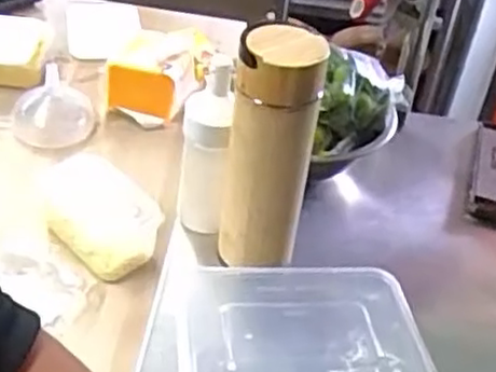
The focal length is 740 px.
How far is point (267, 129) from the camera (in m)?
0.59
